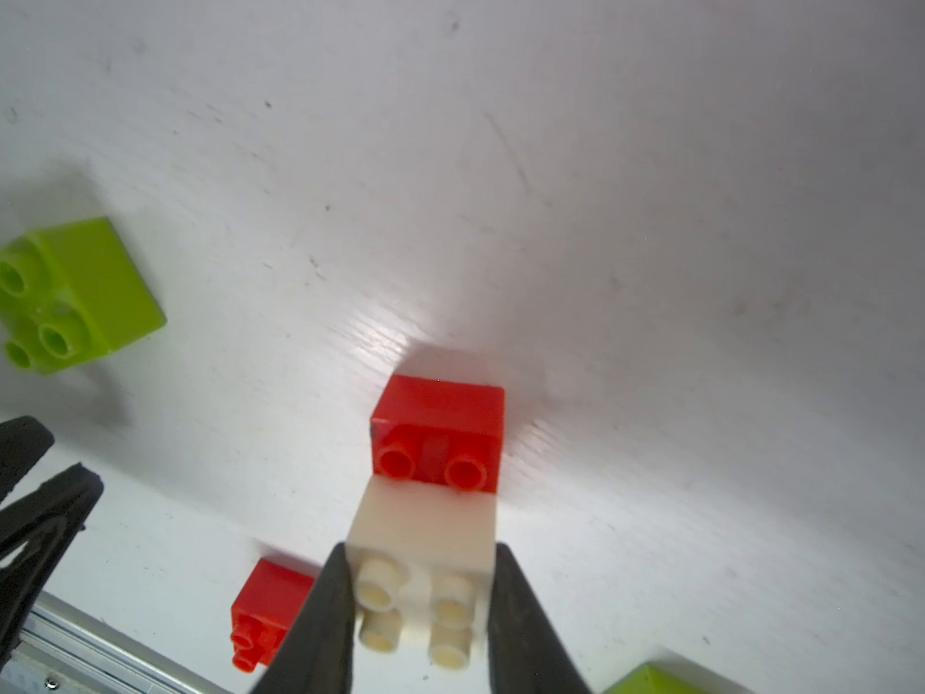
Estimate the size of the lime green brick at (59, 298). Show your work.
True span: about 3.5 cm
Opposite edges: (7, 328), (130, 259)
Span in pixels = sqrt((130 - 7)^2 + (328 - 259)^2) = 141 px
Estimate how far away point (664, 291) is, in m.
0.074
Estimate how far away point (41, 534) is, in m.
0.118
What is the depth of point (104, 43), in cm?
7.2
